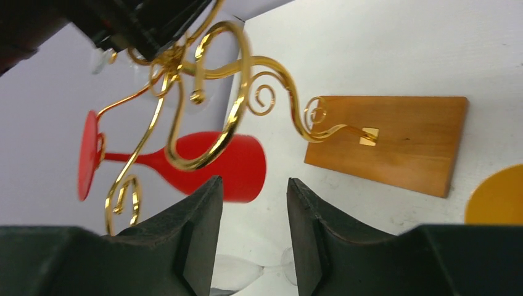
- Sideways, where's the yellow cup compared to the fingertips? Reply in plain English.
- That's 6 inches to the right.
